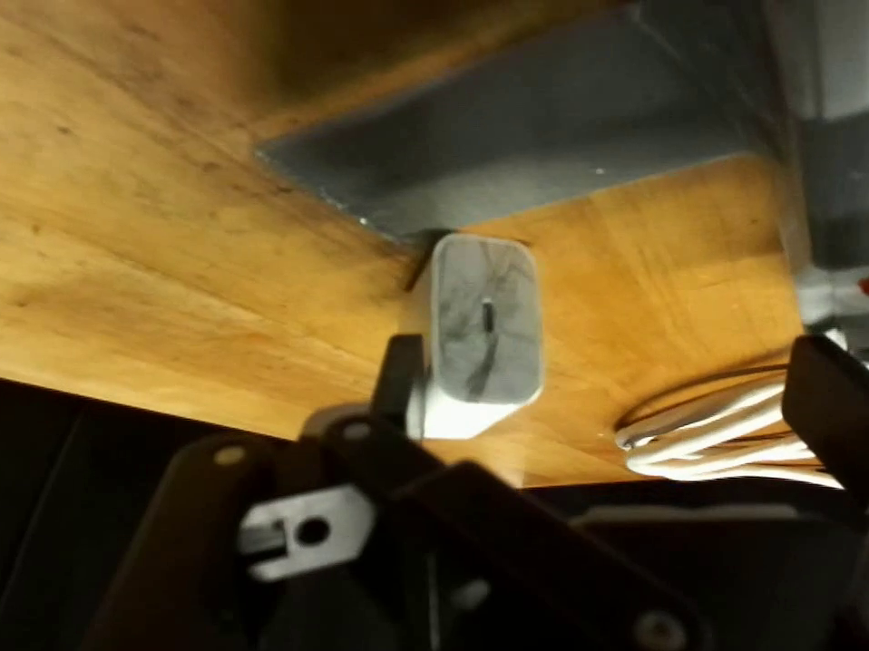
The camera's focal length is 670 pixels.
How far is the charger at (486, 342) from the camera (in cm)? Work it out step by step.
Actual size ≈ 2.8 cm
Edge pixels: (427, 335), (543, 350)
Apparent size = sqrt((543 - 427)^2 + (350 - 335)^2) = 117 px
Depth = focal length * actual size / apparent size = 670 * 2.8 / 117 = 16.0 cm
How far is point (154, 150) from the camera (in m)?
0.130
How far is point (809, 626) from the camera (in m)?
0.075
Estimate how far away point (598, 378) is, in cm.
28.7
